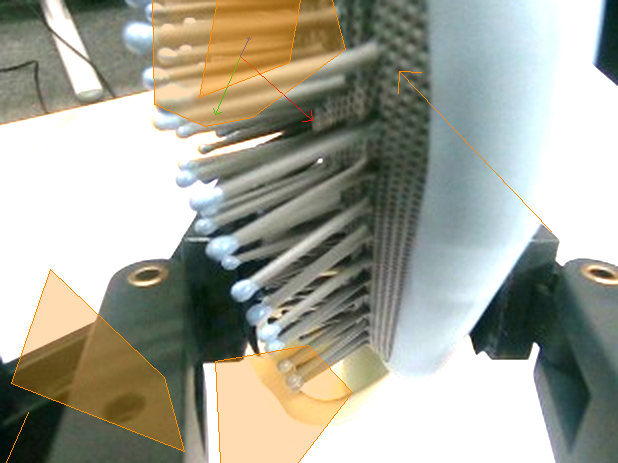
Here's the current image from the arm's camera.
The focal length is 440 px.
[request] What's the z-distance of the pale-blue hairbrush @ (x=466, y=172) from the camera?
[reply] 5.2 centimetres.
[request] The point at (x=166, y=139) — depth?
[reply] 32.7 centimetres or so.
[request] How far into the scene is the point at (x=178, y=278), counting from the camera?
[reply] It's roughly 8.1 centimetres from the lens.
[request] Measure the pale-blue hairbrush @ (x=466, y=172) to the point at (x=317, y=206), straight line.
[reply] That's roughly 2.5 centimetres.
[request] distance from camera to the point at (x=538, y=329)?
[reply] Depth: 8.5 centimetres.
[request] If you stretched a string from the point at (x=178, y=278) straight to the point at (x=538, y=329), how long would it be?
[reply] About 7.1 centimetres, straight-line.
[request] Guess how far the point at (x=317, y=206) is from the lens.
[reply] Estimated at 6.9 centimetres.
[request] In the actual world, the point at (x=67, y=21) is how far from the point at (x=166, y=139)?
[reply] Close to 131.6 centimetres.
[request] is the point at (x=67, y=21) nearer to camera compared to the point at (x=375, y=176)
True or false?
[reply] False.
